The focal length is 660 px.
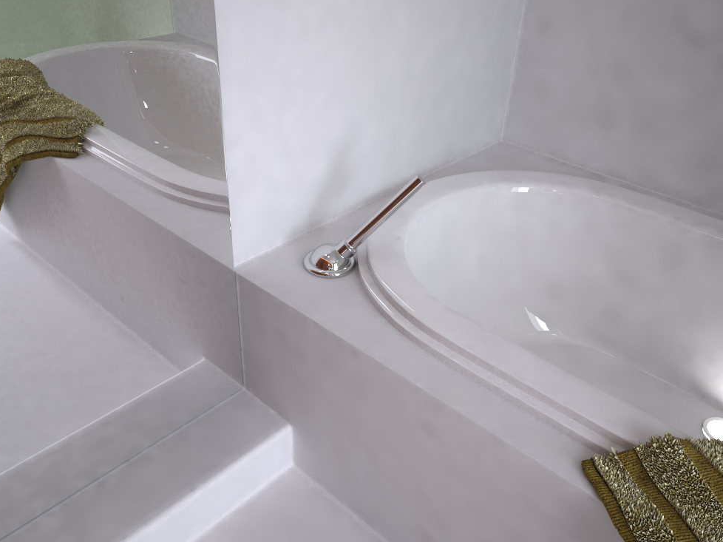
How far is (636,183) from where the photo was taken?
1.79 meters

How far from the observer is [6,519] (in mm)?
1163

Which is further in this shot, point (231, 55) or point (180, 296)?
point (180, 296)

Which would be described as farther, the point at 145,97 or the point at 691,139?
the point at 691,139

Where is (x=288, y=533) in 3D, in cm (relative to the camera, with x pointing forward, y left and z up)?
(136, 15, -54)

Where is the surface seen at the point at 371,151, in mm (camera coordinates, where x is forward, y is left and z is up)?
(1563, -24, 286)

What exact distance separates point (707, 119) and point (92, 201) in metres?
1.42

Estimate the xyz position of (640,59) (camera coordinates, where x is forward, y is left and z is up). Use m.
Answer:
(1.66, -0.70, 0.53)

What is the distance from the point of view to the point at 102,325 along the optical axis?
1.15 meters

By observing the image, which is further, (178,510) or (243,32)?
(178,510)

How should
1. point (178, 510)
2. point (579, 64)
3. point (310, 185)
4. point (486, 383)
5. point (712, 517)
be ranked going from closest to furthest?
point (712, 517) → point (486, 383) → point (178, 510) → point (310, 185) → point (579, 64)

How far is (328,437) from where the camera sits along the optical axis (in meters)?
1.35

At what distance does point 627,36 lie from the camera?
65.4 inches

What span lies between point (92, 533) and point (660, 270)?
1.39 metres

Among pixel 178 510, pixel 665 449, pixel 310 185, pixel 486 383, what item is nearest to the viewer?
pixel 665 449

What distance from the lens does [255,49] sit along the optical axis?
46.7 inches

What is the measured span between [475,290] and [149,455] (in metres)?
0.91

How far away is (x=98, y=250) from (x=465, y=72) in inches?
42.4

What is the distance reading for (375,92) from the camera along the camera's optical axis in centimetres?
149

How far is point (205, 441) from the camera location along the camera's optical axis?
139cm

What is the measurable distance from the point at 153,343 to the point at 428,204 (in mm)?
714

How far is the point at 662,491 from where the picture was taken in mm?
905

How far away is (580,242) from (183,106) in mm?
1098
